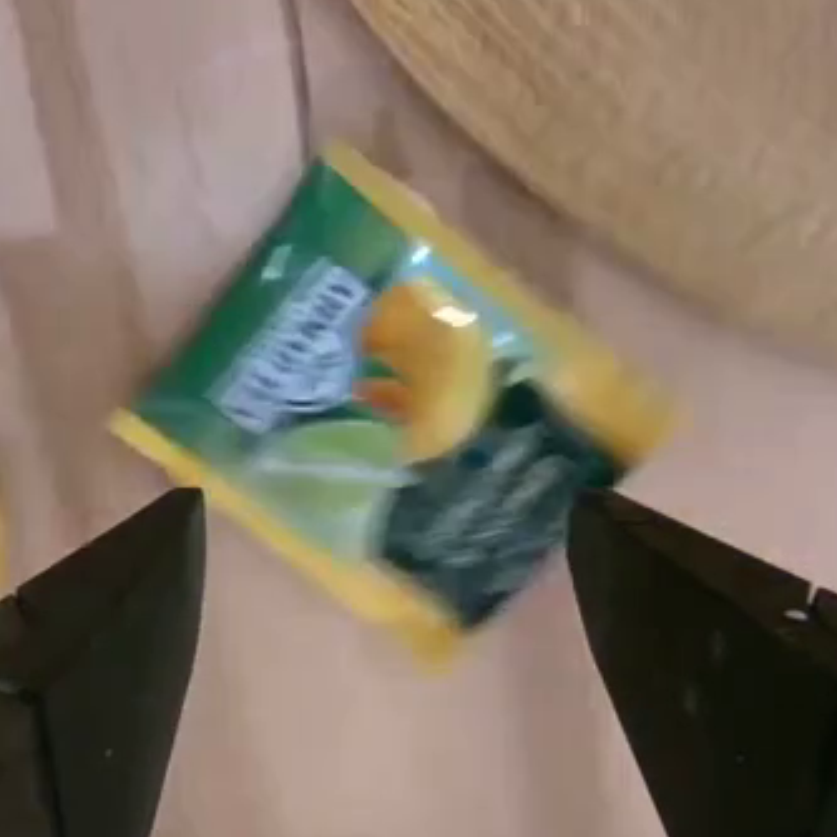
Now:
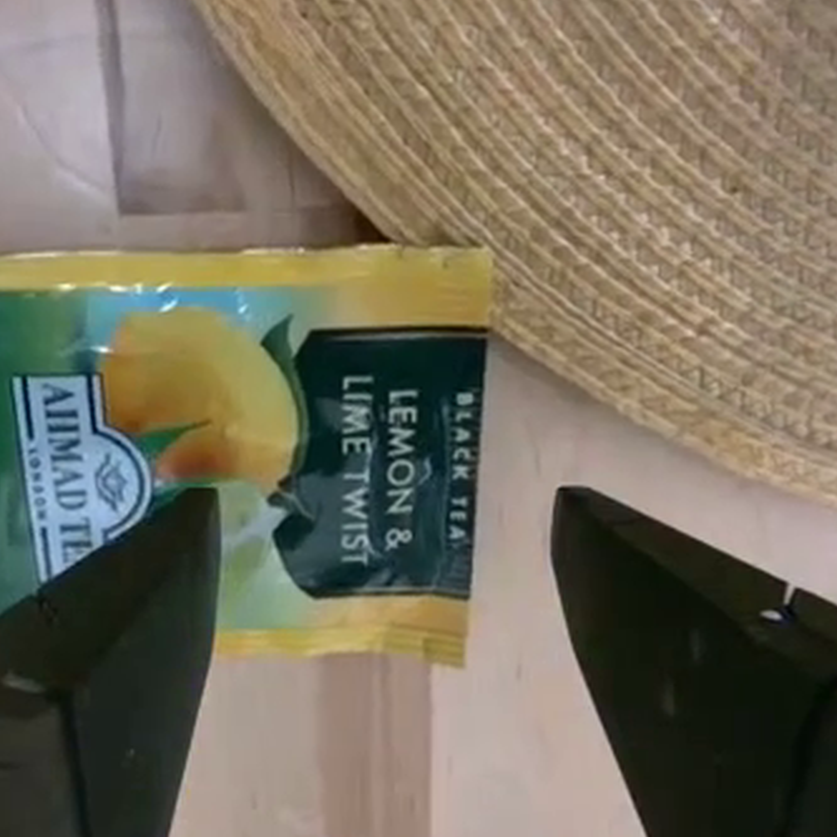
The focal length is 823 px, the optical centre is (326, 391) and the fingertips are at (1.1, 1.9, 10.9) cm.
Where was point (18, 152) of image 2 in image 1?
[229, 146]
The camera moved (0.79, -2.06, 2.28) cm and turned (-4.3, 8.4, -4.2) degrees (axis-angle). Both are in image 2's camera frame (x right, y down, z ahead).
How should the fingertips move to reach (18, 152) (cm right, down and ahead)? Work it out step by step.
In image 1: (229, 146)
Lens distortion: small
Without the rotation = (229, 146) rotated by (4.3, -8.4, 4.2) degrees = (121, 58)
Parallax in x = 121 - 18 = 103 px
Pixels from centre = 121 - 326 = -205 px
Depth = (focal length · move right - pixels from centre · move ahead) / parallax = (823 · 0.79 - (-205) · 2.28) / 103 = (650.17 - (-467.4)) / 103 = 1117.57 / 103 = 10.9 cm
Right of the camera = (x - centre x) · depth / focal length = (18 - 326) · 10.9 / 823 = -4.1 cm
Down from the camera = (y - centre y) · depth / focal length = (152 - 391) · 10.9 / 823 = -3.2 cm
Offset = (right, down, depth) - fingertips = (-4.1, -3.2, 10.9) - (1.1, 1.9, 10.9) = (-5.2, -5.1, 0.0) cm
Between the fingers? no
